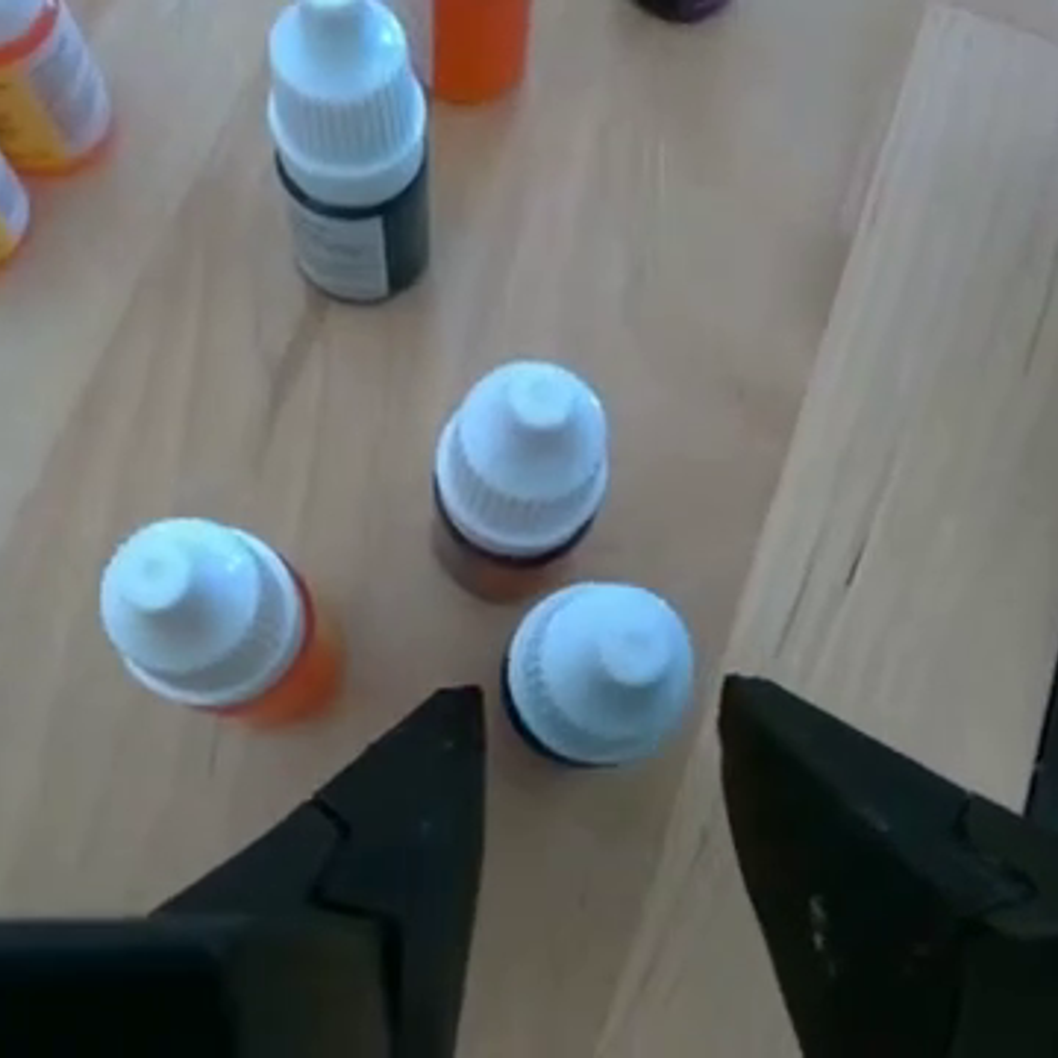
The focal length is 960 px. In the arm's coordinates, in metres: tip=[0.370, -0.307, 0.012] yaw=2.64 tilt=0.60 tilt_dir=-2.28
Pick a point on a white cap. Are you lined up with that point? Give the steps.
White cap: pixel (595, 674)
Where the gripper would land if it went straight down: (594, 706)
Gap right in the picture ≈ -0.005 m
Gap up in the picture ≈ 0.002 m
Picture right, in the arm's axes = (cos(yaw), sin(yaw)) = (cos(2.64), sin(2.64)) = (-0.877, 0.481)
Picture up, in the arm's axes = (-sin(yaw), cos(yaw)) = (-0.481, -0.877)
Move = gap right × picture right + gap up × picture up = -0.005 × (-0.877, 0.481) + 0.002 × (-0.481, -0.877) = (0.003, -0.004) m
New position = tip + move = (0.370, -0.307) + (0.003, -0.004) = (0.373, -0.311) m
Distance to move = √(0.003² + (-0.004)²) = 0.005 m
Lined up (within 0.02 m)? 0.005 < 0.02, so yes
